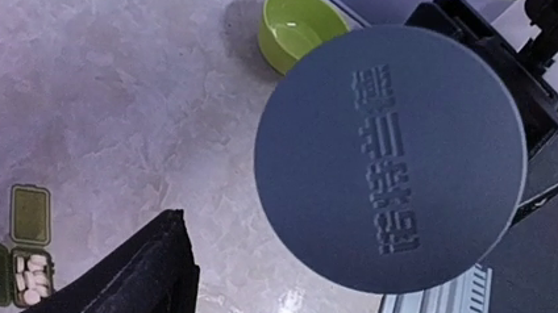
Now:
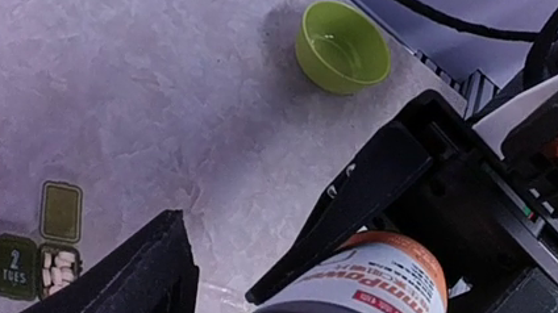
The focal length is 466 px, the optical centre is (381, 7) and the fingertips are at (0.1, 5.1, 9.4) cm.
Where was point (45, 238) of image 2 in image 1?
[16, 242]
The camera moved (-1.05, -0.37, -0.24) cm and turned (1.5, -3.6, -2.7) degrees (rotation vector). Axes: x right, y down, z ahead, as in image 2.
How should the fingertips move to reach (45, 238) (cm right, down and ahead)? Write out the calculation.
In image 1: (16, 242)
Lens distortion: too large to triangulate
Depth by eye ≈ 21.6 cm
Right of the camera ≈ -21.4 cm
Down from the camera ≈ 14.7 cm
Offset = (right, down, depth) - fingertips = (-21.4, 14.7, 21.6) - (0.1, 5.1, 9.4) = (-21.5, 9.6, 12.2) cm
If I closed now, would that point be between the fingertips? no
